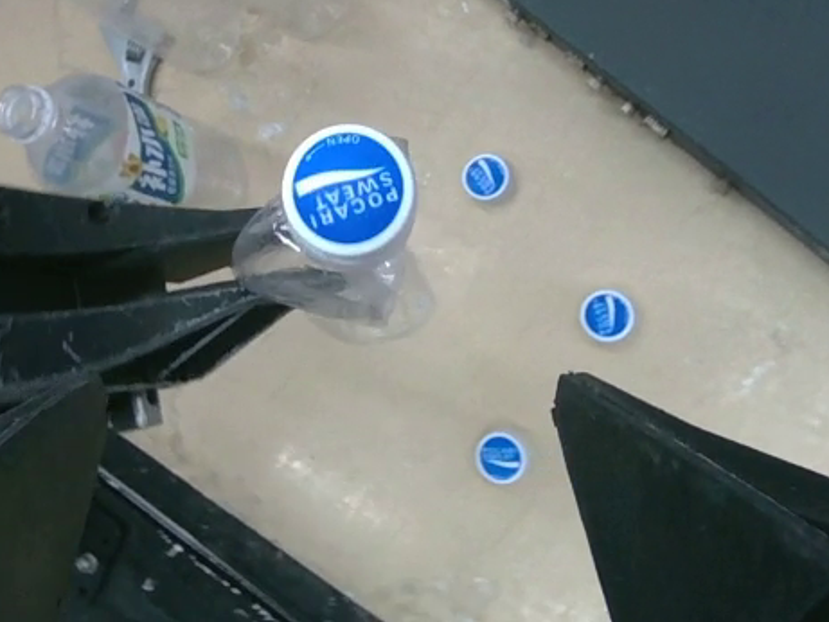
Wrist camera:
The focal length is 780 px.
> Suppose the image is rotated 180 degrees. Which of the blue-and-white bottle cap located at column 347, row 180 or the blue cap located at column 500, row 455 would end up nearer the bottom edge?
the blue-and-white bottle cap
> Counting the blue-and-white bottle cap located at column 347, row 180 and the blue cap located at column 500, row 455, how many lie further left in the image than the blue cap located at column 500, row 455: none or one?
one
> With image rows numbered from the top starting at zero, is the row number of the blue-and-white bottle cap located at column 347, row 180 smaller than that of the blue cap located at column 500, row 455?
yes
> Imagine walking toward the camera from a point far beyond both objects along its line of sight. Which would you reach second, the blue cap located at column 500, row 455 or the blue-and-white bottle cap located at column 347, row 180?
the blue-and-white bottle cap
